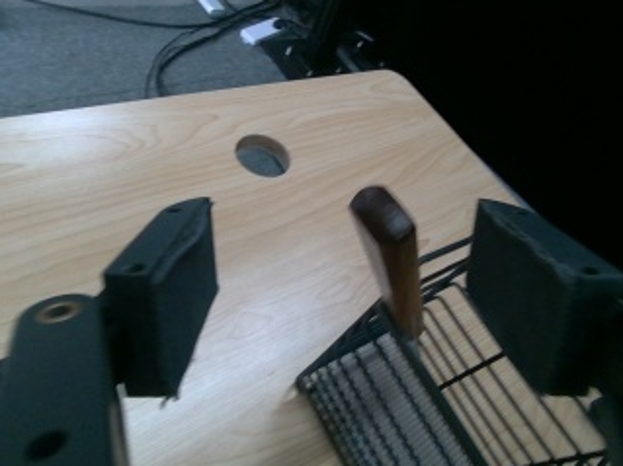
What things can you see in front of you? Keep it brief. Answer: Table, black wire rack, brown wooden handle, cables, gripper jaws
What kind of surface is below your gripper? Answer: A light wood-grain tabletop
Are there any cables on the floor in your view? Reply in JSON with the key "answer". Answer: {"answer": "yes"}
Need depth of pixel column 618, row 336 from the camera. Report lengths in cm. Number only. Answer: 7.0
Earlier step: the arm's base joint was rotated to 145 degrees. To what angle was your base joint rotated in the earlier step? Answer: My base joint was rotated to 145 degrees.
